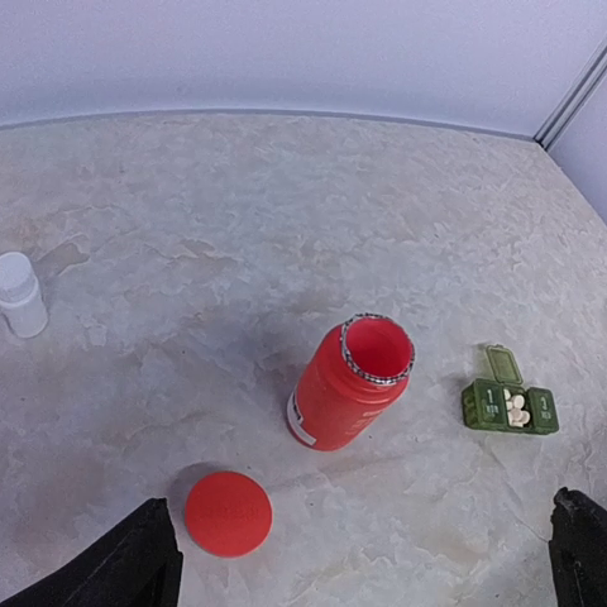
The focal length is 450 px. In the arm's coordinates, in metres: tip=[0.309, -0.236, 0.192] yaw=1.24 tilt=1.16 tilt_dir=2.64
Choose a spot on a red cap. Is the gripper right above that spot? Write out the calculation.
Red cap: at (228, 511)
Where the gripper would land: (249, 569)
Gap right in the picture: about -0.016 m
Gap up in the picture: about 0.032 m
Picture right, in the arm's axes = (cos(yaw), sin(yaw)) = (cos(1.24), sin(1.24)) = (0.325, 0.946)
Picture up, in the arm's axes = (-sin(yaw), cos(yaw)) = (-0.946, 0.325)
Move = gap right * picture right + gap up * picture up = -0.016 * (0.325, 0.946) + 0.032 * (-0.946, 0.325) = (-0.035, -0.005) m
Target = tip + move = (0.309, -0.236) + (-0.035, -0.005) = (0.274, -0.241) m
Distance to move = sqrt((-0.035)^2 + (-0.005)^2) = 0.035 m
Lined up (within 0.02 m)? 0.035 >= 0.02, so no
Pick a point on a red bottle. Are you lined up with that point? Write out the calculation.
Red bottle: at (354, 376)
Where the gripper would land: (249, 569)
Gap right in the picture: about 0.030 m
Gap up in the picture: about 0.090 m
Picture right, in the arm's axes = (cos(yaw), sin(yaw)) = (cos(1.24), sin(1.24)) = (0.325, 0.946)
Picture up, in the arm's axes = (-sin(yaw), cos(yaw)) = (-0.946, 0.325)
Move = gap right * picture right + gap up * picture up = 0.030 * (0.325, 0.946) + 0.090 * (-0.946, 0.325) = (-0.075, 0.058) m
Target = tip + move = (0.309, -0.236) + (-0.075, 0.058) = (0.234, -0.178) m
Distance to move = sqrt((-0.075)^2 + 0.058^2) = 0.095 m
Lined up (within 0.02 m)? 0.095 >= 0.02, so no
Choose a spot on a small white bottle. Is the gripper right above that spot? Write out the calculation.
Small white bottle: at (15, 283)
Where the gripper would land: (249, 569)
Gap right in the picture: about -0.173 m
Gap up in the picture: about 0.127 m
Picture right, in the arm's axes = (cos(yaw), sin(yaw)) = (cos(1.24), sin(1.24)) = (0.325, 0.946)
Picture up, in the arm's axes = (-sin(yaw), cos(yaw)) = (-0.946, 0.325)
Move = gap right * picture right + gap up * picture up = -0.173 * (0.325, 0.946) + 0.127 * (-0.946, 0.325) = (-0.176, -0.122) m
Target = tip + move = (0.309, -0.236) + (-0.176, -0.122) = (0.133, -0.358) m
Distance to move = sqrt((-0.176)^2 + (-0.122)^2) = 0.214 m
Lined up (within 0.02 m)? 0.214 >= 0.02, so no
